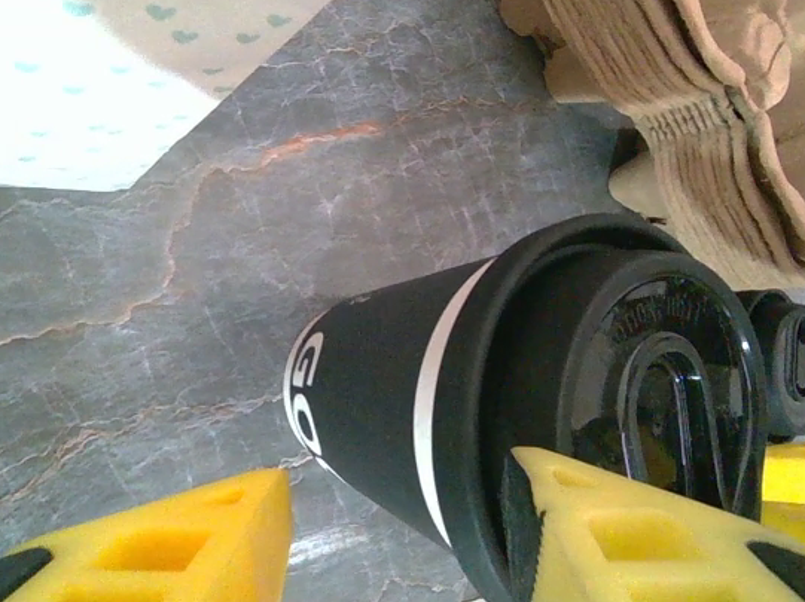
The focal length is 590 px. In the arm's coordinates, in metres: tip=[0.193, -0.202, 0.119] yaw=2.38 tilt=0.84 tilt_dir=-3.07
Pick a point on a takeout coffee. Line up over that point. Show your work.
Takeout coffee: at (396, 399)
Where the gripper would land: (190, 416)
Gap right in the picture: about 0.014 m
Gap up in the picture: about 0.011 m
Picture right, in the arm's axes = (cos(yaw), sin(yaw)) = (cos(2.38), sin(2.38)) = (-0.724, 0.690)
Picture up, in the arm's axes = (-sin(yaw), cos(yaw)) = (-0.690, -0.724)
Move = gap right * picture right + gap up * picture up = 0.014 * (-0.724, 0.690) + 0.011 * (-0.690, -0.724) = (-0.018, 0.002) m
New position = tip + move = (0.193, -0.202) + (-0.018, 0.002) = (0.175, -0.200) m
Distance to move = sqrt((-0.018)^2 + 0.002^2) = 0.018 m
Lined up to begin with (within 0.02 m)? 0.018 < 0.02, so yes
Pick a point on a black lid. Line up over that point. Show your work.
Black lid: at (649, 375)
Where the gripper would land: (190, 416)
Gap right in the picture: about 0.060 m
Gap up in the picture: about 0.015 m
Picture right, in the arm's axes = (cos(yaw), sin(yaw)) = (cos(2.38), sin(2.38)) = (-0.724, 0.690)
Picture up, in the arm's axes = (-sin(yaw), cos(yaw)) = (-0.690, -0.724)
Move = gap right * picture right + gap up * picture up = 0.060 * (-0.724, 0.690) + 0.015 * (-0.690, -0.724) = (-0.054, 0.031) m
New position = tip + move = (0.193, -0.202) + (-0.054, 0.031) = (0.139, -0.171) m
Distance to move = sqrt((-0.054)^2 + 0.031^2) = 0.062 m
Lined up to begin with (within 0.02 m)? 0.062 >= 0.02, so no
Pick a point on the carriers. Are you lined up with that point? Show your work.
Carriers: at (709, 101)
Where the gripper would land: (190, 416)
Gap right in the picture: about 0.189 m
Gap up in the picture: about 0.121 m
Picture right, in the arm's axes = (cos(yaw), sin(yaw)) = (cos(2.38), sin(2.38)) = (-0.724, 0.690)
Picture up, in the arm's axes = (-sin(yaw), cos(yaw)) = (-0.690, -0.724)
Move = gap right * picture right + gap up * picture up = 0.189 * (-0.724, 0.690) + 0.121 * (-0.690, -0.724) = (-0.220, 0.043) m
New position = tip + move = (0.193, -0.202) + (-0.220, 0.043) = (-0.027, -0.159) m
Distance to move = sqrt((-0.220)^2 + 0.043^2) = 0.224 m
Lined up (within 0.02 m)? 0.224 >= 0.02, so no
